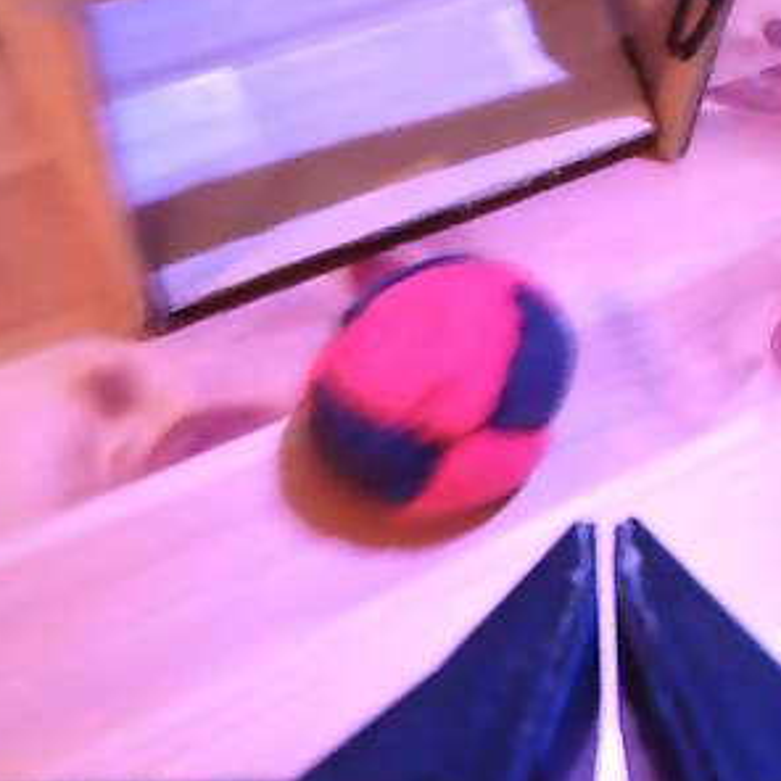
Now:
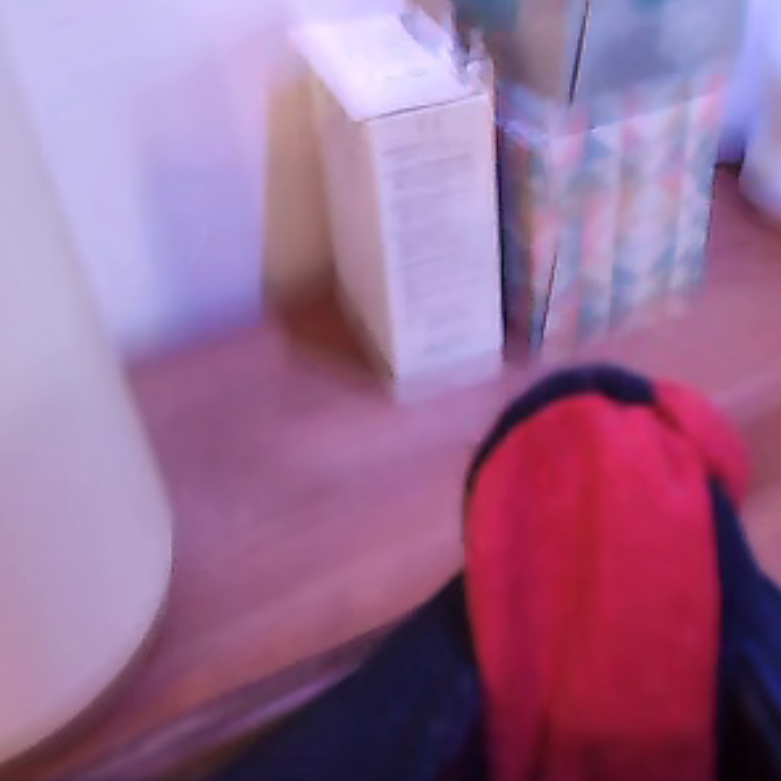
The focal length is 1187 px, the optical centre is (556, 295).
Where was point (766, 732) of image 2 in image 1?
on the gripper
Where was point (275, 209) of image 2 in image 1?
out of view
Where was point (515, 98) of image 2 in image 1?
out of view
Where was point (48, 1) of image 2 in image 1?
out of view
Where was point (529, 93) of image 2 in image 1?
out of view
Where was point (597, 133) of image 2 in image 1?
out of view
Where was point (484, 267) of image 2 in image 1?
out of view
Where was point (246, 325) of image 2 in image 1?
out of view
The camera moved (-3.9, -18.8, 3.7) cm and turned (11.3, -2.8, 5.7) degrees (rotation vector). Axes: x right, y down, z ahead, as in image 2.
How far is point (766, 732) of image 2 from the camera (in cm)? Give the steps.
In image 1: it moves with the camera, so can't triangulate
Depth ≈ 8.5 cm
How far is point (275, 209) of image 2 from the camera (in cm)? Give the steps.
In image 1: out of view, so can't triangulate
Depth ≈ 48.0 cm
